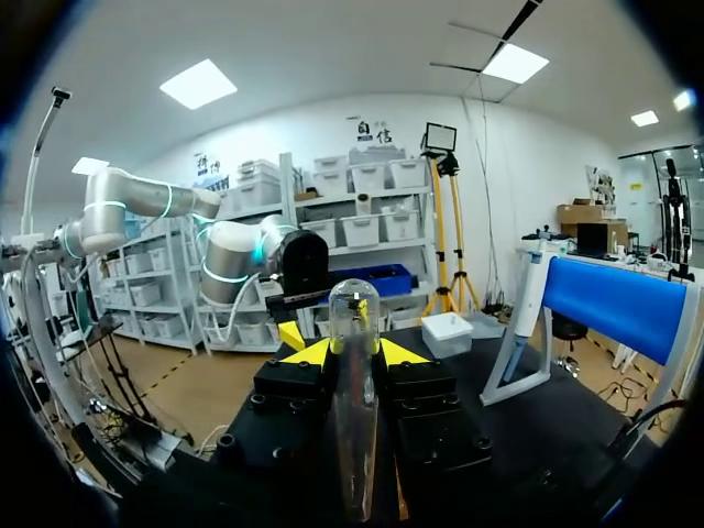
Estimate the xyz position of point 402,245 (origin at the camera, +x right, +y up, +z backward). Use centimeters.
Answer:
(35.8, 8.6, -180.8)

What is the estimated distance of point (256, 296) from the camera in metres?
1.987

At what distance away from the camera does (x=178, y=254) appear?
7.051 ft

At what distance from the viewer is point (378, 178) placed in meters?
1.802

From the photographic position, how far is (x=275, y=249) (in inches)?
15.45

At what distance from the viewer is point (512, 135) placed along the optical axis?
7.179ft

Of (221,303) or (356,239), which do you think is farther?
(356,239)

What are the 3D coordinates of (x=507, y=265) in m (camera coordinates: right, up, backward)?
(1.803, -0.107, -2.351)

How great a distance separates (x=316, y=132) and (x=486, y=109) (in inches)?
84.88

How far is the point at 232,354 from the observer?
2.013m

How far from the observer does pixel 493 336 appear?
510 millimetres

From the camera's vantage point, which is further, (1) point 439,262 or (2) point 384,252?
(2) point 384,252

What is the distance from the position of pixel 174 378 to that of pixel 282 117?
295.9 centimetres

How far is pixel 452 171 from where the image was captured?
5.872 ft

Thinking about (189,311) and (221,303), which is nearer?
(221,303)

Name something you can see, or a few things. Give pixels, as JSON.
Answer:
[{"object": "tube", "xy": [355, 408]}]

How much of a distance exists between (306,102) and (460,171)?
6.195 feet

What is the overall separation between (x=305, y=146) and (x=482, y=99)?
7.512 ft
